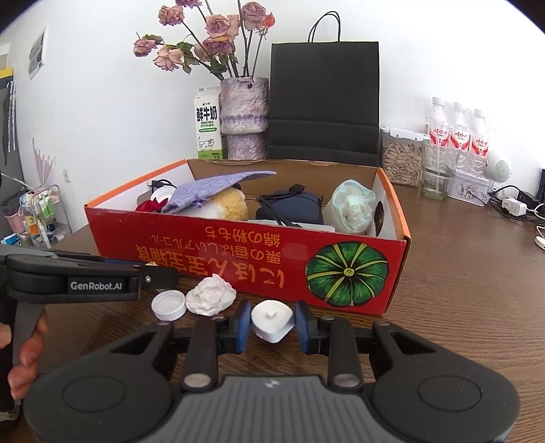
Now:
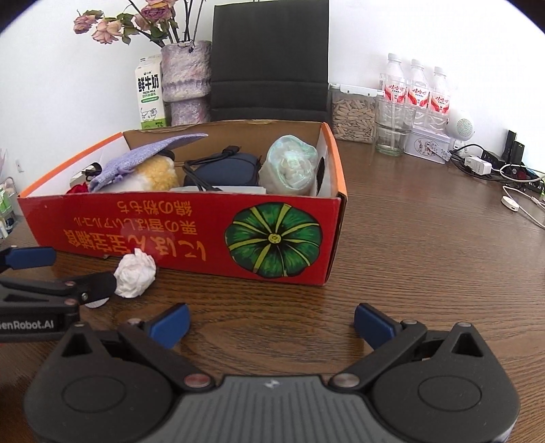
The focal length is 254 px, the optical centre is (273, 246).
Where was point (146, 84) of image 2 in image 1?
[205, 115]
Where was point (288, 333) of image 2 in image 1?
hidden
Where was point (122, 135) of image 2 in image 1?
[185, 162]
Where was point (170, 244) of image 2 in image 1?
[251, 270]
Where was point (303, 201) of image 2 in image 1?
[377, 241]
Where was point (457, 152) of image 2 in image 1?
[495, 194]
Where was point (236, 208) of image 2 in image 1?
[321, 244]
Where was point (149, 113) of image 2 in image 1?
[206, 143]
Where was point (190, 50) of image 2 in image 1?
[249, 86]
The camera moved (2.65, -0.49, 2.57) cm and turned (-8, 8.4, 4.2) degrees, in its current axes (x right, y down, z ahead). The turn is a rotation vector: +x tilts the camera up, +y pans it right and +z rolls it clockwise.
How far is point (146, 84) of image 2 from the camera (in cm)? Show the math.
Same point in image 1: (205, 115)
Lens distortion: too large to triangulate
Depth ≈ 48.7 cm
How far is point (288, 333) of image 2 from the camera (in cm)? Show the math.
Same point in image 1: hidden, so can't triangulate
Depth ≈ 14.8 cm
